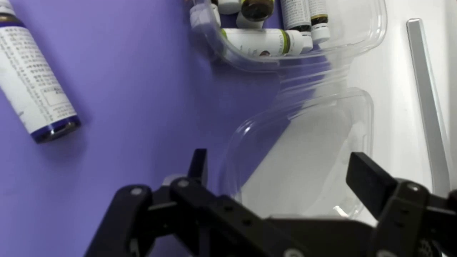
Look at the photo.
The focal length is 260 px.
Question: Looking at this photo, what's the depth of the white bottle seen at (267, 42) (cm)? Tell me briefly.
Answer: Roughly 20.4 cm from the viewpoint.

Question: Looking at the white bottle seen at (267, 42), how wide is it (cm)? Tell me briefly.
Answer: About 2.0 cm.

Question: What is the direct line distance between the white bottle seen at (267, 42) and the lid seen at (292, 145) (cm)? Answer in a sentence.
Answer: It comes to 9.9 cm.

